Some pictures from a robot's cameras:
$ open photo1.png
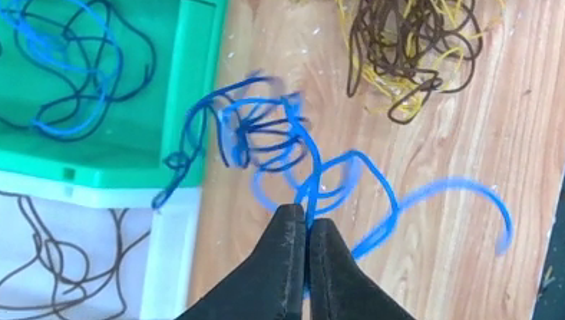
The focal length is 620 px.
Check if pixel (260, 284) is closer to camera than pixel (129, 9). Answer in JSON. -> {"value": true}
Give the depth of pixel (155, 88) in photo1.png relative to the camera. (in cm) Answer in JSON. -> {"value_cm": 39.3}
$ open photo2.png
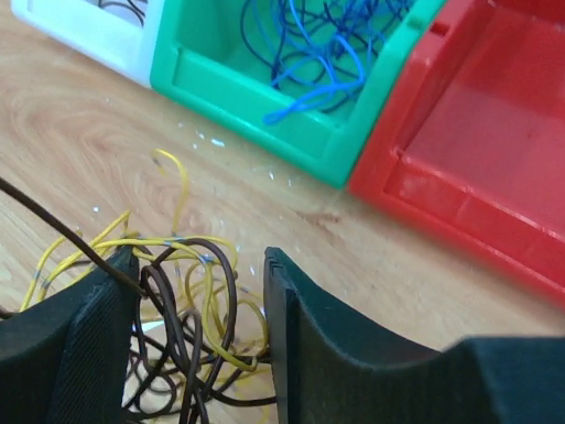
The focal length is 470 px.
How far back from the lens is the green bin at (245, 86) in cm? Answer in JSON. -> {"value_cm": 23.1}
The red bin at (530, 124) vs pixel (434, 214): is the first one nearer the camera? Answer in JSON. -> {"value": false}
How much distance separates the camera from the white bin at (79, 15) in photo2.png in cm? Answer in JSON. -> {"value_cm": 26.1}
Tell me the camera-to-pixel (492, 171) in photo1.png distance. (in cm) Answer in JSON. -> {"value_cm": 36.7}
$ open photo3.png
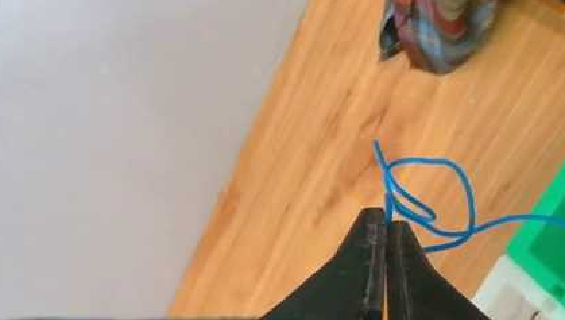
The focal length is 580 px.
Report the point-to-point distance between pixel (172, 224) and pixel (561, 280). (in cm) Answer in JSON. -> {"value_cm": 43.7}
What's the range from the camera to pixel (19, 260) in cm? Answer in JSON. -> {"value_cm": 56.0}
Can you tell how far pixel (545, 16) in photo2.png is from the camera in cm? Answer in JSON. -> {"value_cm": 29.2}
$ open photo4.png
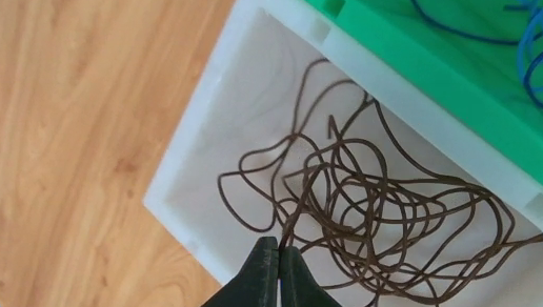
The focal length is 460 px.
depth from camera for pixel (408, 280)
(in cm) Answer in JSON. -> {"value_cm": 23.3}
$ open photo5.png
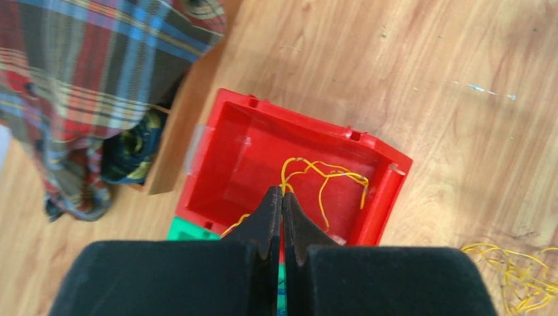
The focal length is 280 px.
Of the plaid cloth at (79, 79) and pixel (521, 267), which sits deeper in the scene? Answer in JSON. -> {"value": "pixel (521, 267)"}
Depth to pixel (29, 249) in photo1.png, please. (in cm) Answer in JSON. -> {"value_cm": 42.0}
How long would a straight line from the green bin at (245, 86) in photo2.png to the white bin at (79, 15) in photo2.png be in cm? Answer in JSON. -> {"value_cm": 11.8}
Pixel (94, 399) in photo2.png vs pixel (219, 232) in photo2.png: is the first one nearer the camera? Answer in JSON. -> {"value": true}
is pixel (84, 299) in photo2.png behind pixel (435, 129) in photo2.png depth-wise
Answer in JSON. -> {"value": false}
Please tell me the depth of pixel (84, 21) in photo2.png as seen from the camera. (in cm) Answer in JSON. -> {"value_cm": 26.2}
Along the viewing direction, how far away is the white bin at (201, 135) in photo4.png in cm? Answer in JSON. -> {"value_cm": 19.7}
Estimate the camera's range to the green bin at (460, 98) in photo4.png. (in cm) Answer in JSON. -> {"value_cm": 13.5}
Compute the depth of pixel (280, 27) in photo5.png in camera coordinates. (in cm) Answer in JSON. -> {"value_cm": 31.5}
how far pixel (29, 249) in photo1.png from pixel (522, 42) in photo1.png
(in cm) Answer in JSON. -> {"value_cm": 34.1}
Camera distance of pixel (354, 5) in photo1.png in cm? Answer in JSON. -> {"value_cm": 36.9}
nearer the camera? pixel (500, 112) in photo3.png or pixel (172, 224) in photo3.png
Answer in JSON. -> {"value": "pixel (500, 112) in photo3.png"}
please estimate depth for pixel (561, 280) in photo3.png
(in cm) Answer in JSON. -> {"value_cm": 26.4}
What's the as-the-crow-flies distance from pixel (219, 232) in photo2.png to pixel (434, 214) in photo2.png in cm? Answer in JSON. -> {"value_cm": 10.5}
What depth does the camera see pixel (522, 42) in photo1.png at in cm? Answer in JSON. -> {"value_cm": 35.5}
